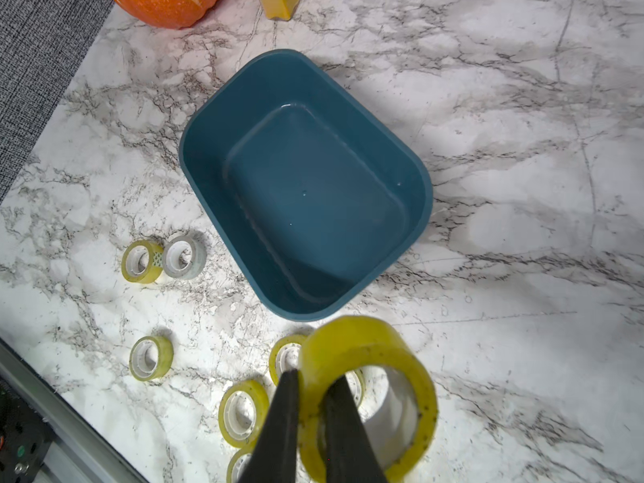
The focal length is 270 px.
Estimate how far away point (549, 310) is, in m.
0.220
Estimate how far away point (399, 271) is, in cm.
25.9
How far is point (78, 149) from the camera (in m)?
0.443
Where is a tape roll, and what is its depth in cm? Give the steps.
Location: (142, 259)
Edge pixels: (141, 282), (142, 240)
Apparent size = sqrt((142 - 141)^2 + (282 - 240)^2) = 42 px
Physical size: about 4.9 cm
Depth = focal length * physical size / apparent size = 270 * 4.9 / 42 = 31.5 cm
